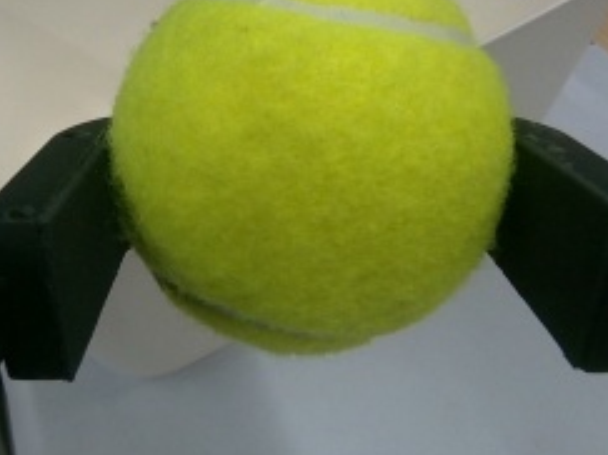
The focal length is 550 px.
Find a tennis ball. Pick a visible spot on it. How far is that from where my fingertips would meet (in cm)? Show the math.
Where the fingertips would meet: at (307, 196), depth: about 11.2 cm
Tennis ball: at (311, 123), depth: about 7.1 cm
Ahead = object depth - fingertip depth = 7.1 - 11.2 = -4.1 cm
Right of the fingertips: about -0.3 cm
Down from the fingertips: about -1.2 cm
Distance = sqrt(ahead^2 + right^2 + down^2) = sqrt((-4.1)^2 + (-0.3)^2 + (-1.2)^2) = 4.3 cm
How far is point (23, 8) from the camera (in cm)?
27.0
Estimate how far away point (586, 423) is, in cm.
23.0
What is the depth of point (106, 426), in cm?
24.0
